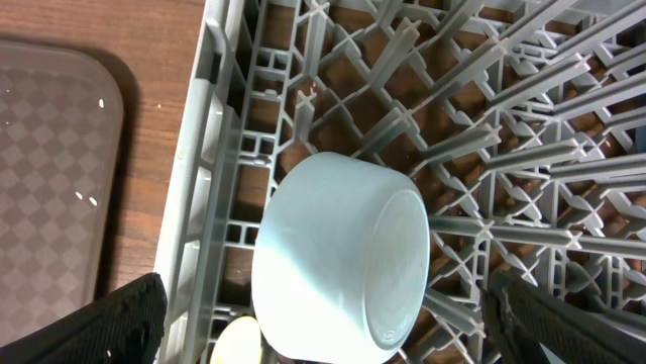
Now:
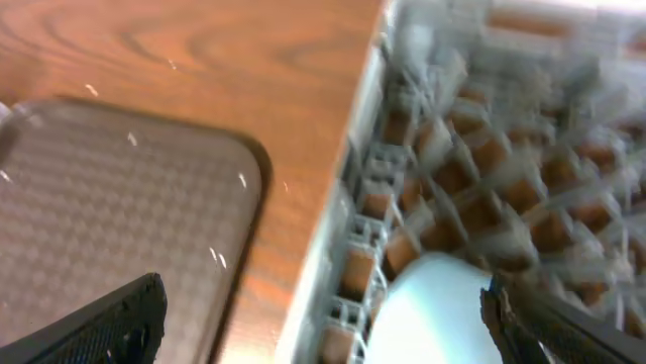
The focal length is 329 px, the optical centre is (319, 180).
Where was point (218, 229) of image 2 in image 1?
[79, 164]
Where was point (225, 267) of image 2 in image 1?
[95, 204]
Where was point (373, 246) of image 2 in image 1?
[268, 162]
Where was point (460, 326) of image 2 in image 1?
[341, 213]
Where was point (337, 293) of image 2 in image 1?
[231, 215]
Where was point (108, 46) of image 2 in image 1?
out of view
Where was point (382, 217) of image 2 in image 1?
[274, 131]
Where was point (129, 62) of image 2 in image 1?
out of view
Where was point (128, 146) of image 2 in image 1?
out of view
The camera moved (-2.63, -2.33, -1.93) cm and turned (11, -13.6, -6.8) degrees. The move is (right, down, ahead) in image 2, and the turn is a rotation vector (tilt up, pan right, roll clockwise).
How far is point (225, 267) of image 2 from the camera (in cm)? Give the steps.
Same point in image 1: (95, 204)
Lens distortion: small
Without the rotation = (95, 204) rotated by (-11, 13.6, 6.8) degrees = (187, 242)
Parallax in x = 187 - 225 = -38 px
Pixels from centre = 187 - 319 = -132 px
Depth = (focal length × move right - pixels from centre × move ahead) / parallax = (329 × (-2.63) - (-132) × (-1.93)) / (-38) = (-865.27 - 254.76) / (-38) = -1120.03 / (-38) = 29.5 cm
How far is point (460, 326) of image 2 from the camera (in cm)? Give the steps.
Same point in image 1: (341, 213)
Lens distortion: small
Without the rotation = (341, 213) rotated by (-11, 13.6, 6.8) degrees = (416, 290)
Parallax in x = 416 - 460 = -44 px
Pixels from centre = 416 - 319 = 97 px
Depth = (focal length × move right - pixels from centre × move ahead) / parallax = (329 × (-2.63) - 97 × (-1.93)) / (-44) = (-865.27 - (-187.21)) / (-44) = -678.06 / (-44) = 15.4 cm
